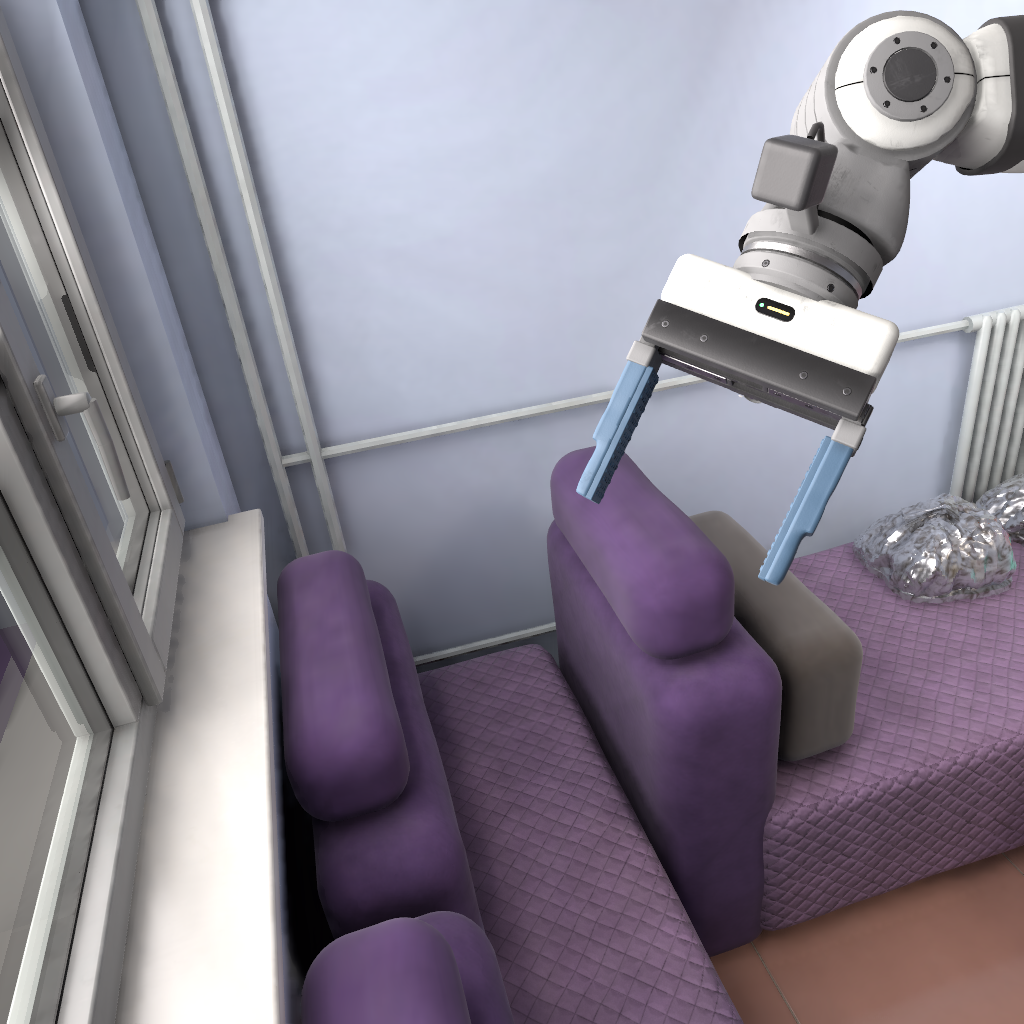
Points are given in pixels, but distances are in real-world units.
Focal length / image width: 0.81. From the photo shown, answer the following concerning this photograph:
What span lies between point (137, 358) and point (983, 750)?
5.463 ft

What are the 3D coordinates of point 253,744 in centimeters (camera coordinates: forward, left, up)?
(104.9, 32.3, -29.1)

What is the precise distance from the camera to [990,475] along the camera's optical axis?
7.434 feet

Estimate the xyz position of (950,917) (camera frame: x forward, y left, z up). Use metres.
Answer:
(1.714, -0.896, -0.828)

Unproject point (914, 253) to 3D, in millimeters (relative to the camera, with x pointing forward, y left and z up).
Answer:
(1936, -929, 597)

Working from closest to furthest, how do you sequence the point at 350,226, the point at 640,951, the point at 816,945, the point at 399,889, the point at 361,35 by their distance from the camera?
the point at 399,889, the point at 640,951, the point at 361,35, the point at 350,226, the point at 816,945

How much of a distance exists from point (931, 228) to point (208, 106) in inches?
61.24

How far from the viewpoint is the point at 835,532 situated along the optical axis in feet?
7.451

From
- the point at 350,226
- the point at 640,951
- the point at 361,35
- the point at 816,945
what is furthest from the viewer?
the point at 816,945

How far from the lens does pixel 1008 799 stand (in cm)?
165.3

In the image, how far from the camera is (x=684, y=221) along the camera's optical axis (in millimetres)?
1750

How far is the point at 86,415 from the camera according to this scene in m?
0.910

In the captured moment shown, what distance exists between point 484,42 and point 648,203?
0.444 meters

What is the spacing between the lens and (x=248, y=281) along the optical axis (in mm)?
1571

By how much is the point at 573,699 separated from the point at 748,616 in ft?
1.476

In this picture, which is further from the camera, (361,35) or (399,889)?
(361,35)

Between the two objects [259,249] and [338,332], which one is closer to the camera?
[259,249]

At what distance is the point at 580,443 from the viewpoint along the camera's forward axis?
6.322 feet

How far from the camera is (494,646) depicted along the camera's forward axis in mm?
2081

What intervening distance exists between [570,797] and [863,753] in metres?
0.555

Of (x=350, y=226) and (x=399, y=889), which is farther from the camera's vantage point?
(x=350, y=226)

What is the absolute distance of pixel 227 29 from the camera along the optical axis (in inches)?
54.44

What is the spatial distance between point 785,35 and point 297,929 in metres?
1.817
